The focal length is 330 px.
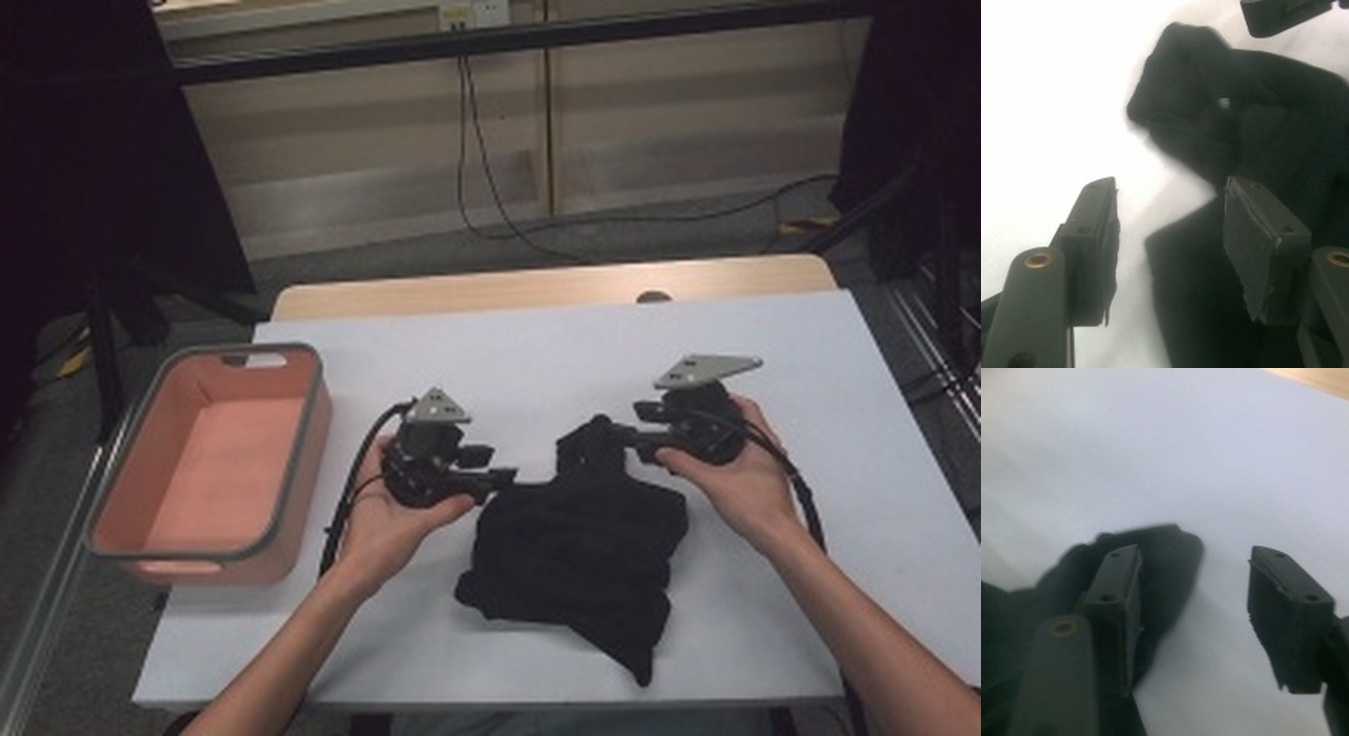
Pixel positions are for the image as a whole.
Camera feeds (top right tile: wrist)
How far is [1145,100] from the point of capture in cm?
19.2

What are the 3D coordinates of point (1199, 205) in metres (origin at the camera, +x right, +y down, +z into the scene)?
(0.018, 0.012, 0.176)

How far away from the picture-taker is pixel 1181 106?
0.615 feet

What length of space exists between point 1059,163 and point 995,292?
7.1 centimetres

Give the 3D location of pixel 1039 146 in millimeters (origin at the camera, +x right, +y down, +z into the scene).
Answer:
(-69, -21, 178)

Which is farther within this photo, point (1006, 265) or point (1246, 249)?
point (1006, 265)

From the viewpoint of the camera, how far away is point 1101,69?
21.6 cm

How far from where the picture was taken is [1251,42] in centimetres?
26.5

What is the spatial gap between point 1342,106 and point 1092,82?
14.3 centimetres

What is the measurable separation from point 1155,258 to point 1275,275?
0.293 feet

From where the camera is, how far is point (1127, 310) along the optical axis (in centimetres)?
14.5

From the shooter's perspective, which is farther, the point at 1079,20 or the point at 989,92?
the point at 1079,20

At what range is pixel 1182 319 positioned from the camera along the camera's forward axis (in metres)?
0.14

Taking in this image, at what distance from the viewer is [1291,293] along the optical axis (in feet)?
0.24

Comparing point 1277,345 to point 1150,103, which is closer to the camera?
point 1277,345

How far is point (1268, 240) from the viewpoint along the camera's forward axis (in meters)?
0.07

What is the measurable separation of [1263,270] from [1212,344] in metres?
0.07
